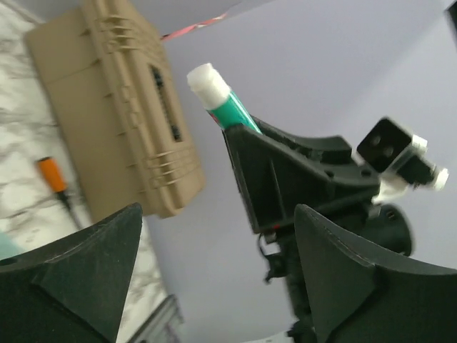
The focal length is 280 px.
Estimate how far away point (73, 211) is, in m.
0.551
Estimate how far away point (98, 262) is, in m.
0.097
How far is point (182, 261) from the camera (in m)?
0.846
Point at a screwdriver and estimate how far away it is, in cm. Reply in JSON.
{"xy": [50, 171], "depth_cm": 49.2}
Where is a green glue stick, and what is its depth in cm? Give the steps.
Pixel: (221, 103)
Endpoints: (209, 114), (235, 95)
Size in the image = sqrt((235 - 209)**2 + (114 - 95)**2) = 32 px
Physical size ~ 1.9 cm
Depth = focal length * physical size / size in the image = 280 * 1.9 / 32 = 16.6 cm
